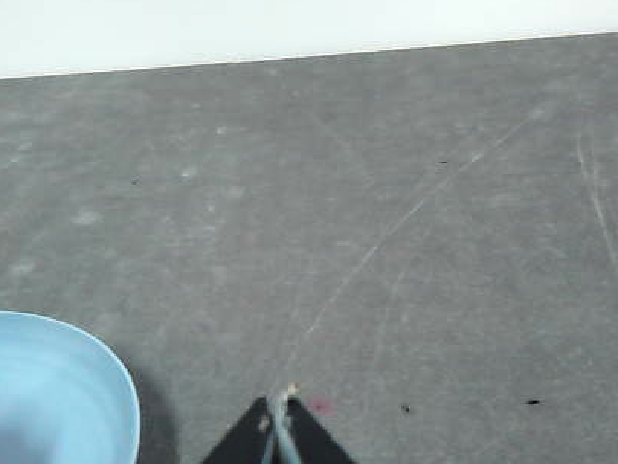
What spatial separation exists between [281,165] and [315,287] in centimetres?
16.2

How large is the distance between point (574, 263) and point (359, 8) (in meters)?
0.44

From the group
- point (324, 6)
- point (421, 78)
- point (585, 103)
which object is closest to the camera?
point (585, 103)

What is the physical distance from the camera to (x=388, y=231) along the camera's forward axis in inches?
16.48

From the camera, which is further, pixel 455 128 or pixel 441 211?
pixel 455 128

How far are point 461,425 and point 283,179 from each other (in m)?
0.25

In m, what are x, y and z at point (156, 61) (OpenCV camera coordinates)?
(-0.165, -0.183, 0.751)

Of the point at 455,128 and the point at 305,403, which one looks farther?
the point at 455,128

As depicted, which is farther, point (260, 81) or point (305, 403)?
point (260, 81)

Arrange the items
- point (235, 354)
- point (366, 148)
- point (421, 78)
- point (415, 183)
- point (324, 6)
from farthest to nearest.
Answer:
1. point (324, 6)
2. point (421, 78)
3. point (366, 148)
4. point (415, 183)
5. point (235, 354)

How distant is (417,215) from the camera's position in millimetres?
433

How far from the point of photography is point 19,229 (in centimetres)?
44.7

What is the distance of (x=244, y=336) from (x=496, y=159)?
0.814 ft

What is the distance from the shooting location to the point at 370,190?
467mm

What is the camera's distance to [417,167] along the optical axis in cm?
49.3

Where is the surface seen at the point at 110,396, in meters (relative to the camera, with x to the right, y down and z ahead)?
(-0.084, 0.070, 0.285)

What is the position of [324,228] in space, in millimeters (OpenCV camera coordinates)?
(9, -2, 427)

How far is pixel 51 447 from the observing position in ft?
0.91

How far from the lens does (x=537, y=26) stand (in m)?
0.74

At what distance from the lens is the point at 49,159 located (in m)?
0.55

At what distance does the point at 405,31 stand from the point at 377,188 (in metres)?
0.33

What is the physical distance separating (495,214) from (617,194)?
7.8 centimetres

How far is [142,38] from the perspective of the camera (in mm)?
738
